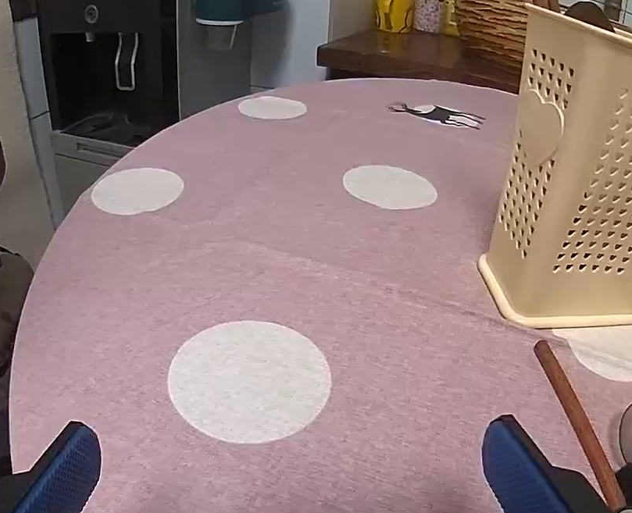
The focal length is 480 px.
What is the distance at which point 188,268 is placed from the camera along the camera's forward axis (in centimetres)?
26.0

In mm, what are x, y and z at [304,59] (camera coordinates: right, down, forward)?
(-19, -384, 880)

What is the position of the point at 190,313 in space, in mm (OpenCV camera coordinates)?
(-62, 28, 230)

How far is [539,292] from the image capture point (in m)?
0.226

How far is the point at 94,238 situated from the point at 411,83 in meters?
0.472

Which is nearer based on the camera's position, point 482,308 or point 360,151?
point 482,308

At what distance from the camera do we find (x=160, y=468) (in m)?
0.160

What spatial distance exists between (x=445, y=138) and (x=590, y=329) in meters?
0.259

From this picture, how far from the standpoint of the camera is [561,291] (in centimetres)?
22.5

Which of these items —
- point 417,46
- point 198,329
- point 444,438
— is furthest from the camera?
point 417,46

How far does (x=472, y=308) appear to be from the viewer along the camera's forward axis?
0.247 meters

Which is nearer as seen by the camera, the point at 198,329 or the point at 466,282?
the point at 198,329

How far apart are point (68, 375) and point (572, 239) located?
0.794ft

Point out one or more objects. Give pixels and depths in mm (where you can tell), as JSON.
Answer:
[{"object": "round table", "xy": [259, 263], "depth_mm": 267}, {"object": "water dispenser", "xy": [126, 21]}]

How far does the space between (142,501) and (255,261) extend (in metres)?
0.150

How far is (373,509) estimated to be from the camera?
15.3cm

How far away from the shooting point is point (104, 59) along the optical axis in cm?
75.2

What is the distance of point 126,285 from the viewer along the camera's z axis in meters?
0.244
